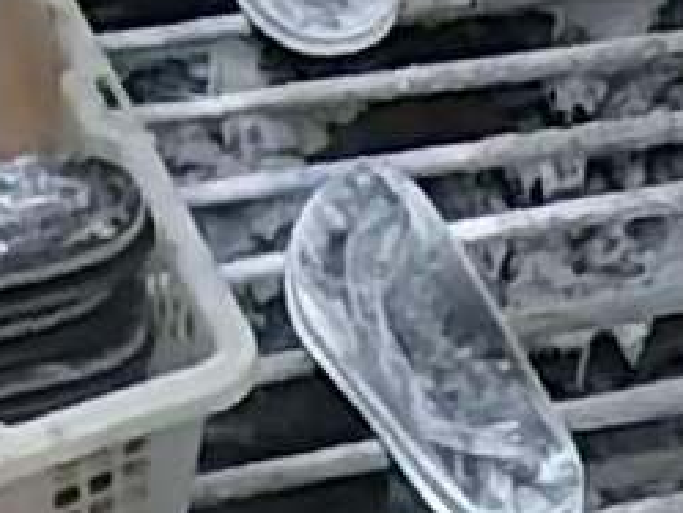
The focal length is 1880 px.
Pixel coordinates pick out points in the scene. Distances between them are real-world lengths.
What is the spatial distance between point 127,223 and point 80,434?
0.277 ft

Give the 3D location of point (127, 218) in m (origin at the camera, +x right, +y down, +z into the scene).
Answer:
(-0.078, -0.014, 0.680)

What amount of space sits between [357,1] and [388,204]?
19.2 centimetres

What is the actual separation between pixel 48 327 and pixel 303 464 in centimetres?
25.8

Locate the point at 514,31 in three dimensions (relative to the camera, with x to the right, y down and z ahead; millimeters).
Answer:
(111, -145, 1209)

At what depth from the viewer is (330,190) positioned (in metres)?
1.002

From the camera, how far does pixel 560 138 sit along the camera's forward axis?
111.2cm

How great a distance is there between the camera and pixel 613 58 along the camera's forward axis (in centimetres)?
117.8

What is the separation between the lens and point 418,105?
112.9cm

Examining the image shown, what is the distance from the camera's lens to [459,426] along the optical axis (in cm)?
88.4

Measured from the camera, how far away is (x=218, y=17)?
1.138m

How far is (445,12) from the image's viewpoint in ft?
3.946

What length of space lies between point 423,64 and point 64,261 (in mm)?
487

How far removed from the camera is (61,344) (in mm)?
680

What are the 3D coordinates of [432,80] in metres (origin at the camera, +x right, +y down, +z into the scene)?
(0.053, -0.104, 1.110)

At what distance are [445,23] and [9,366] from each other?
1.949ft

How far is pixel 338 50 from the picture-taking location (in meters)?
1.114
